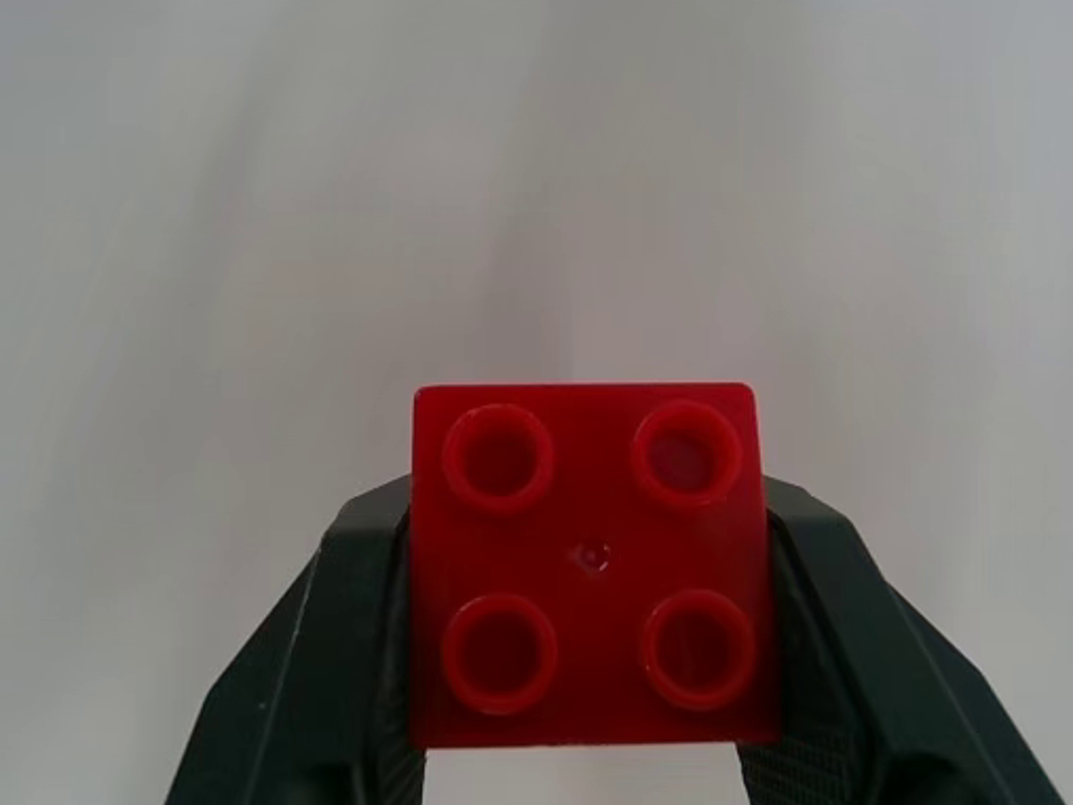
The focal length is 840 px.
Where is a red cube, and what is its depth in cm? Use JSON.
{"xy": [590, 588], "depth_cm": 7.3}
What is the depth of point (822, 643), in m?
0.065
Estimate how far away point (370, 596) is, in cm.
6.9
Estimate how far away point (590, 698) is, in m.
0.071
